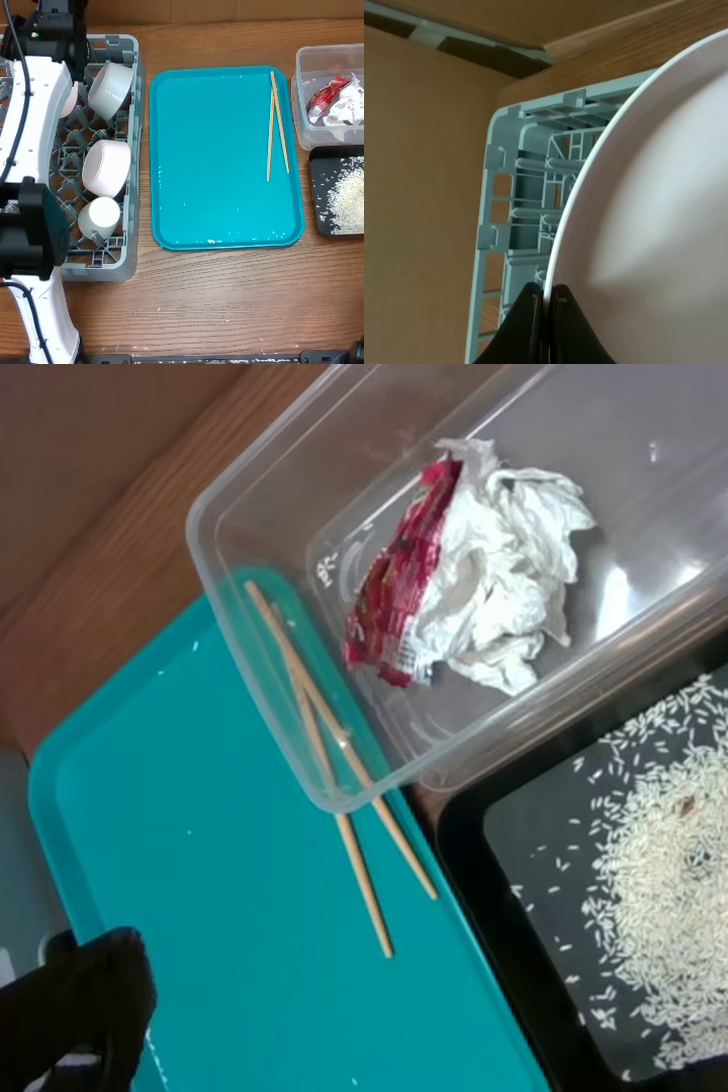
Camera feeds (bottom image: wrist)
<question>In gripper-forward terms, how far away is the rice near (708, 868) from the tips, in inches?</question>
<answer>7.8 in.</answer>
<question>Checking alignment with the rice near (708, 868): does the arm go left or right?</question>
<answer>Should be right.</answer>
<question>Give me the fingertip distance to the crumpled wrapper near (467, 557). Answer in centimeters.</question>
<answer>The gap is 27.1 cm.</answer>
